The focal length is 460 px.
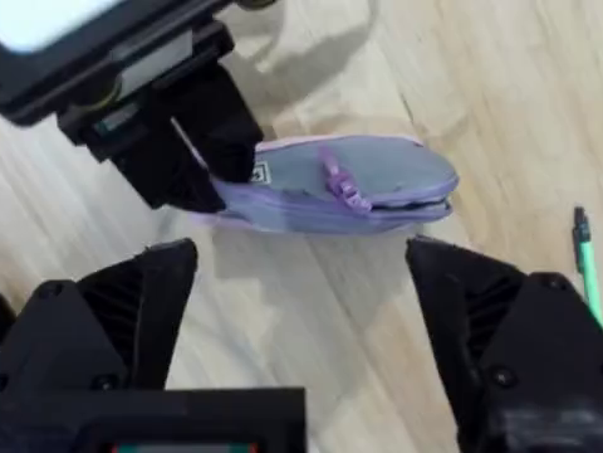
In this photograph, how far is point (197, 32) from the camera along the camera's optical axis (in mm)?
242

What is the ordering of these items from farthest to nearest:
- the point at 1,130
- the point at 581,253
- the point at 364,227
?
the point at 581,253 > the point at 1,130 > the point at 364,227

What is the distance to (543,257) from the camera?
1.455 feet

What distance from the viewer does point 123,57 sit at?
121mm

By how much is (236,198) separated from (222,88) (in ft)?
0.284

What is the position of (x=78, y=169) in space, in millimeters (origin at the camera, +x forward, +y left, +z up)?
(407, 199, 51)

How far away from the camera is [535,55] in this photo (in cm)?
40.7

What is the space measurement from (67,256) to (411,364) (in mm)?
344

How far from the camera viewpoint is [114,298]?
0.147 m

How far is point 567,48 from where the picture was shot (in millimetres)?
407

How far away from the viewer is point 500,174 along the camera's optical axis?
1.397ft

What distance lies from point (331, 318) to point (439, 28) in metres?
0.281

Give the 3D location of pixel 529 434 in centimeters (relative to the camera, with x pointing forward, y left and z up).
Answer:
(9.9, -4.9, -4.4)

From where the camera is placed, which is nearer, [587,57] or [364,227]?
[364,227]

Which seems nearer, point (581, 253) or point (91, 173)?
point (91, 173)

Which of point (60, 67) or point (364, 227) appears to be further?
point (364, 227)

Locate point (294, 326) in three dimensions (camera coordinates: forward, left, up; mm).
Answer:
(445, 7, -96)

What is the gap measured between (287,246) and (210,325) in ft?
0.350

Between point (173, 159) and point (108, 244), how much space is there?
7.07 inches

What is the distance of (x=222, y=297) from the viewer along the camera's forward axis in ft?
1.431

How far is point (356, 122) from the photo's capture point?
41.1 centimetres

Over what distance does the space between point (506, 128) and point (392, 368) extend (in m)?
0.252

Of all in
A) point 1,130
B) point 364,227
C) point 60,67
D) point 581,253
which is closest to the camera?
point 60,67
